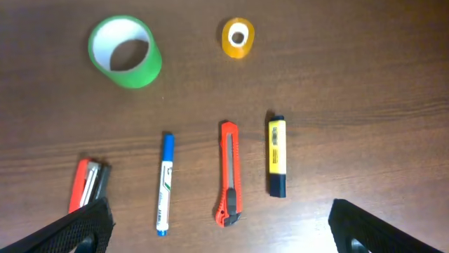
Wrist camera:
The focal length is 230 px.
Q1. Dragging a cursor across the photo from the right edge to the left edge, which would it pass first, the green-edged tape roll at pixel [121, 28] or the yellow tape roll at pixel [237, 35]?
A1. the yellow tape roll

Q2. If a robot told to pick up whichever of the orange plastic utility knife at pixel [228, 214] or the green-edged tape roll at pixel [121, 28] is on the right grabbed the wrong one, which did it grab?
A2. the green-edged tape roll

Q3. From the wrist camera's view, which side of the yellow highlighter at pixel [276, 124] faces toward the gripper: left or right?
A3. left

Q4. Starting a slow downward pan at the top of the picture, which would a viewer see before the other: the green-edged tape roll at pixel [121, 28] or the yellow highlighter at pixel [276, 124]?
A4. the green-edged tape roll

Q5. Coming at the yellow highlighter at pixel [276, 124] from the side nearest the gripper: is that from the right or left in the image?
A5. left

